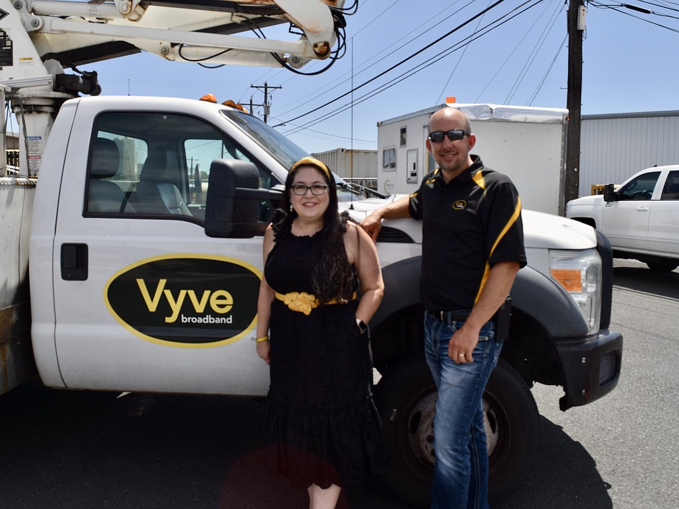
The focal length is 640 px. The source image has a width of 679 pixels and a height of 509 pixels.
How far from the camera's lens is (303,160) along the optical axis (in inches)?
104

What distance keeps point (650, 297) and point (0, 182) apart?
8401 mm

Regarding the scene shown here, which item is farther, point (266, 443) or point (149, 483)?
point (149, 483)

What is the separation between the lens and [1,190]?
3.10 m

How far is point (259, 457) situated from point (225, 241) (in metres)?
1.47

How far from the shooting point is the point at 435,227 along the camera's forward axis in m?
2.61

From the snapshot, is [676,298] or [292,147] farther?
[676,298]

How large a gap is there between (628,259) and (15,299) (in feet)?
37.9

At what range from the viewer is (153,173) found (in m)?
3.27

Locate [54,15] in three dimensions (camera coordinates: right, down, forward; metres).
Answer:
(-2.07, -1.74, 4.60)

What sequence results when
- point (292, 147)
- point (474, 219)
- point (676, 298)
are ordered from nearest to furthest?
point (474, 219) → point (292, 147) → point (676, 298)

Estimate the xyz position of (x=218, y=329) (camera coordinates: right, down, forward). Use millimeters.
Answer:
(-594, 367, 3117)

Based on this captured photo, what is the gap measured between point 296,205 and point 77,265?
4.11ft

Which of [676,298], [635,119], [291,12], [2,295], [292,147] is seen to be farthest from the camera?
[635,119]

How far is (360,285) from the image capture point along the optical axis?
281 centimetres

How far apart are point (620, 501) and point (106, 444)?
2.97 m

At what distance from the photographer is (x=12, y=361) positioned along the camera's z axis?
10.5 ft

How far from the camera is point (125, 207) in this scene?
3.21 m

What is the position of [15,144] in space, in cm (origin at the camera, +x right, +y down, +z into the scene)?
(-381, -130, 744)

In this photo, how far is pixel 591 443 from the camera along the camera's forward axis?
4.06m

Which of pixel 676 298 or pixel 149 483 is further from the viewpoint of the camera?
pixel 676 298

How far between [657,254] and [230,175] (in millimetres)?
9134

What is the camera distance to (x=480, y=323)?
8.11 ft
